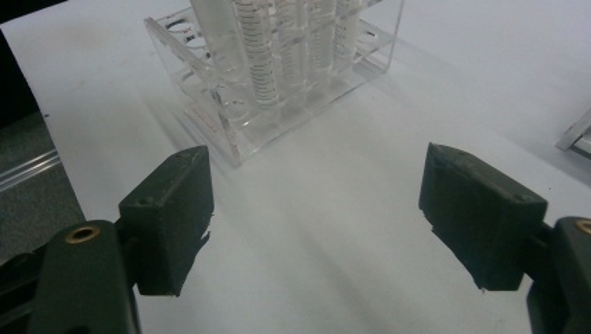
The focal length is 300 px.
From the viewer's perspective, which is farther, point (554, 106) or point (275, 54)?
point (554, 106)

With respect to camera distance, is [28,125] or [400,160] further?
[28,125]

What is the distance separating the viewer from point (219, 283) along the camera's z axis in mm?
159

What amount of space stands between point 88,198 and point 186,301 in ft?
0.334

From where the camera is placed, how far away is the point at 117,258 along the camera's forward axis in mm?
60

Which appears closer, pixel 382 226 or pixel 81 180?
pixel 382 226

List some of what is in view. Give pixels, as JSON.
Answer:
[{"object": "clear rack", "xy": [279, 84]}]

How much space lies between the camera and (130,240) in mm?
70

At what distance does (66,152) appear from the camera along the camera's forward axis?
0.730 feet

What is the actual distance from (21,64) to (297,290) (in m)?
0.344

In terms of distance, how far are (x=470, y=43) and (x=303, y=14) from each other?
0.181m

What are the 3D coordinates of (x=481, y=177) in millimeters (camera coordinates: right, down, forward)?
(48, 3, 78)

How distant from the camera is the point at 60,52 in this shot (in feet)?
0.998

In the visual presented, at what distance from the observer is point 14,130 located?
1244 millimetres

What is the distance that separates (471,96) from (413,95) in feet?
0.145

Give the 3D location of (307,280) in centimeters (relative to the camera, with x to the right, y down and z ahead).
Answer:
(0.6, 5.9, 15.6)

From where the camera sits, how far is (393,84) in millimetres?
247

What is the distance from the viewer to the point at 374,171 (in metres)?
0.195
